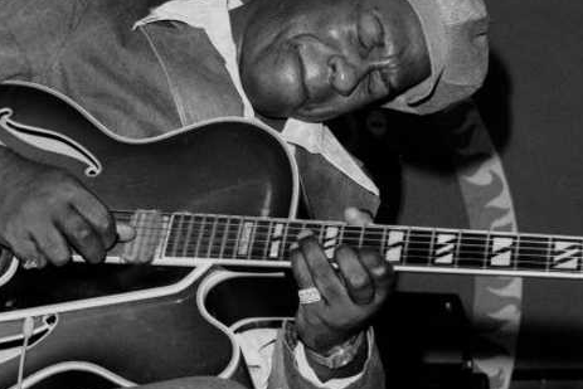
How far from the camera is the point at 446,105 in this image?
104 inches

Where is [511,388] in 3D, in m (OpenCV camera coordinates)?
(0.62, 0.54, 4.04)

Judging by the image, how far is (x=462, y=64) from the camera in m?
2.54

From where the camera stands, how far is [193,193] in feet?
7.19

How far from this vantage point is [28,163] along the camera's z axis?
2.02 metres

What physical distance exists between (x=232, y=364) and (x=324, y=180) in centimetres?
50

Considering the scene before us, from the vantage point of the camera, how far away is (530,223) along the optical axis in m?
4.62

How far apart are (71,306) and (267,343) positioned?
411 mm

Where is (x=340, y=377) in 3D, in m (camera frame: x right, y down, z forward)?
(0.08, 0.29, 2.26)

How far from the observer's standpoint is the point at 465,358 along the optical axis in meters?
3.78

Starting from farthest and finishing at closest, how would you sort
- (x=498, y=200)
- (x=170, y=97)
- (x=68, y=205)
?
(x=498, y=200) > (x=170, y=97) > (x=68, y=205)

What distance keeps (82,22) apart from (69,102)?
191 mm

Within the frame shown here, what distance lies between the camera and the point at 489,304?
4.40 metres

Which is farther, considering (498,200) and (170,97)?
(498,200)

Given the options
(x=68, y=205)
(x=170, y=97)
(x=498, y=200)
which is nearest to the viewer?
(x=68, y=205)

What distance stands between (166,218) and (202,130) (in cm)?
19

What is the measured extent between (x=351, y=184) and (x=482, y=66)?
338 mm

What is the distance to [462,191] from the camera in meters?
4.52

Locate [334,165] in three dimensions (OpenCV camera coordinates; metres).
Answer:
(0.08, -0.05, 2.51)

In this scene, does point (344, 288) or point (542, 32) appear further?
point (542, 32)

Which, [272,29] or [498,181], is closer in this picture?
[272,29]

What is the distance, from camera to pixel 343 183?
2495mm

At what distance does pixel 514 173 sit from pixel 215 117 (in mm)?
2424
